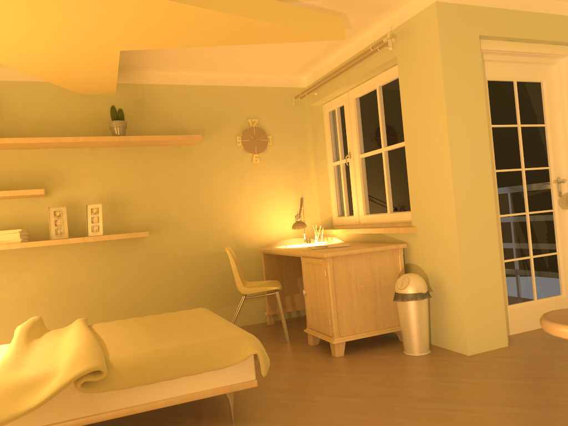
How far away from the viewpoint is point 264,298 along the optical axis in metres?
4.77

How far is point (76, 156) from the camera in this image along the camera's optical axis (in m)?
4.18

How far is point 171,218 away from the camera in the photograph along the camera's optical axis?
14.6 ft

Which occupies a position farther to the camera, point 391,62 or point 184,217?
point 184,217

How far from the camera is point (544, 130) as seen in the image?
379 centimetres

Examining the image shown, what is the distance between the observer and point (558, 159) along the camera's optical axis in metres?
3.82

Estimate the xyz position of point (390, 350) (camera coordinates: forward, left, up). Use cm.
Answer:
(343, -74, -96)

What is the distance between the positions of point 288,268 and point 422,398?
2.31 metres

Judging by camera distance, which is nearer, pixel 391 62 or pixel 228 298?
pixel 391 62

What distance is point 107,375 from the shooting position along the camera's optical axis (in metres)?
2.11

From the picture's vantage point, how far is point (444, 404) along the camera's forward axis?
2424 mm

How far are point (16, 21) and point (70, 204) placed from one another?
183cm

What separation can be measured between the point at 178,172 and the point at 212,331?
224 centimetres

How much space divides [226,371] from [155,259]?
223 centimetres

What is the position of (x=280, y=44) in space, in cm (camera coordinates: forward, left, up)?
(400, 3, 137)

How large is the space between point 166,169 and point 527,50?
3.07 m

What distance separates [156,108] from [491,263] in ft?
10.1

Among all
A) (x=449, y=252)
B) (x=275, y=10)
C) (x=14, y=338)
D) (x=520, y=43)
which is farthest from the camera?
(x=520, y=43)

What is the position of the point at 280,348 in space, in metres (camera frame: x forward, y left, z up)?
(3.74, 0.03, -1.03)

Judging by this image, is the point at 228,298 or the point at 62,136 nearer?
the point at 62,136

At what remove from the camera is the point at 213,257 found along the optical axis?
181 inches

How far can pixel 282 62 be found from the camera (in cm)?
449

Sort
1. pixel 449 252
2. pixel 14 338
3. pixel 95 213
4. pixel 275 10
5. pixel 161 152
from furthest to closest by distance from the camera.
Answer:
1. pixel 161 152
2. pixel 95 213
3. pixel 449 252
4. pixel 275 10
5. pixel 14 338
